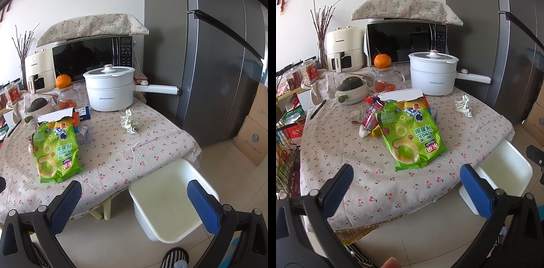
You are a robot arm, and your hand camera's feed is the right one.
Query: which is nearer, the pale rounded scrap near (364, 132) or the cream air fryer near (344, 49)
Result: That would be the pale rounded scrap.
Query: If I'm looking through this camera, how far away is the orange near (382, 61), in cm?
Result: The camera is 48.6 centimetres from the orange near (382, 61).
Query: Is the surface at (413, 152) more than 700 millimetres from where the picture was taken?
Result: no
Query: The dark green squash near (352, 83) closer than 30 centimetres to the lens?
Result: no
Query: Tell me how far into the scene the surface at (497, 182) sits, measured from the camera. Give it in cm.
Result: It's 48.7 centimetres away.
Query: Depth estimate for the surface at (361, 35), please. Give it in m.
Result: Somewhere near 0.540 metres.
